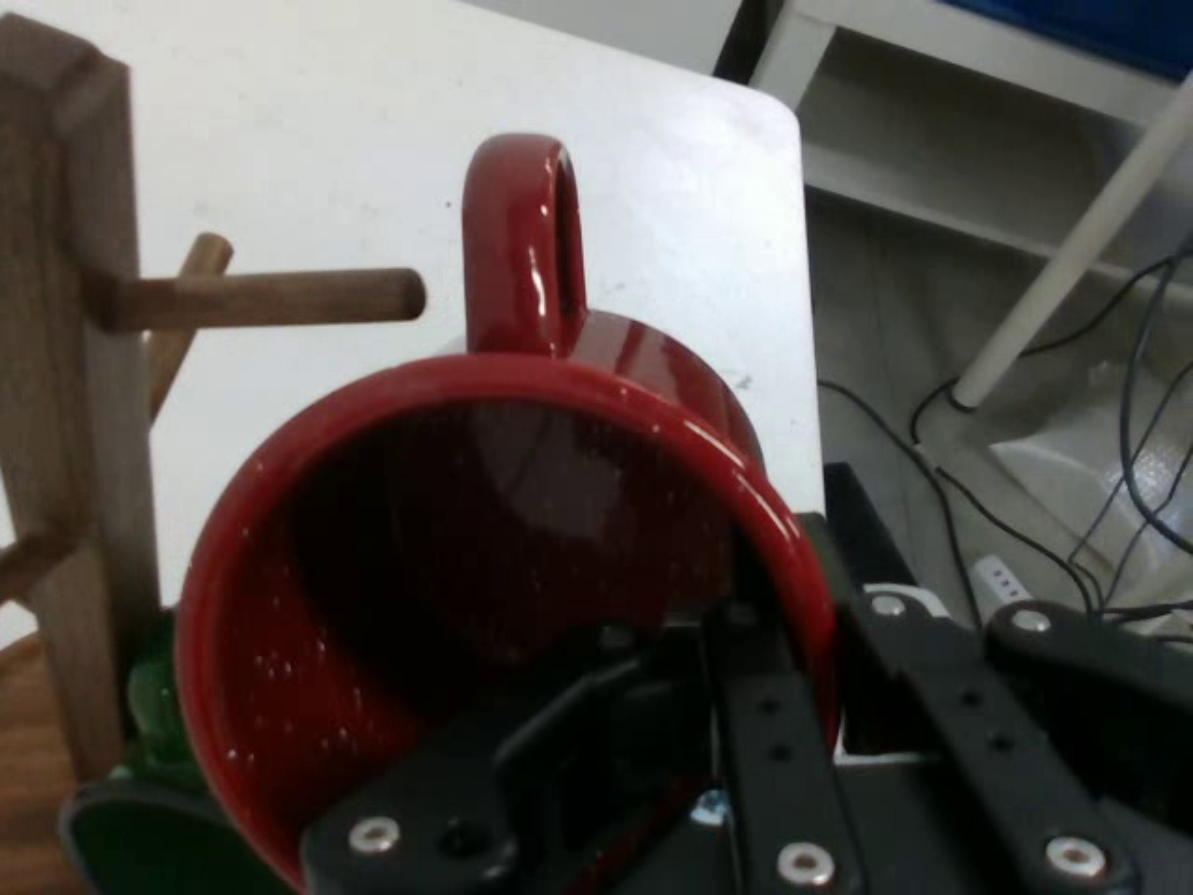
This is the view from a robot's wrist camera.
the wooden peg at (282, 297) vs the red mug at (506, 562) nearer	wooden peg
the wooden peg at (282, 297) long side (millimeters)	55
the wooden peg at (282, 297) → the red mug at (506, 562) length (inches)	3
